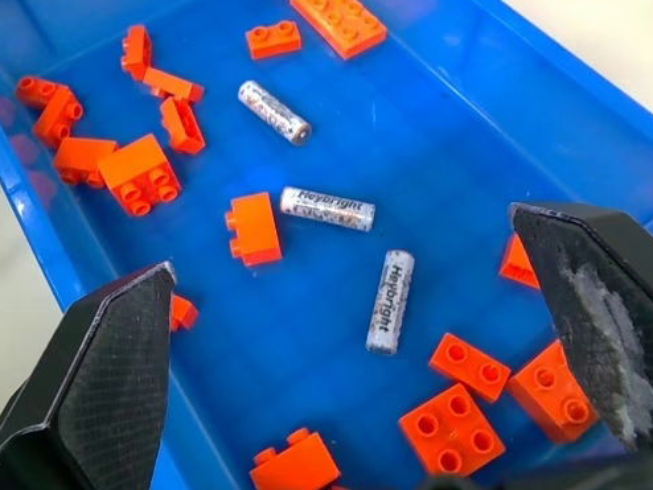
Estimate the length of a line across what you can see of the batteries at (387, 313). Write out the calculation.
Physical size ~ 4.5 cm
Edges: (380, 352), (401, 250)
Apparent size = sqrt((401 - 380)**2 + (352 - 250)**2) = 104 px
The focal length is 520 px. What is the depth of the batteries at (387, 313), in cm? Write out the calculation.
Depth = focal length * physical size / apparent size = 520 * 4.5 / 104 = 22.5 cm
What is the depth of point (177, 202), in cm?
25.3
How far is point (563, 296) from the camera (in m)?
0.084
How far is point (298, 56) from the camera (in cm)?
29.4
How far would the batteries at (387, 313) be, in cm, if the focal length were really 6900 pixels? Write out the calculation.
Depth = focal length * physical size / apparent size = 6900 * 4.5 / 104 = 298.6 cm
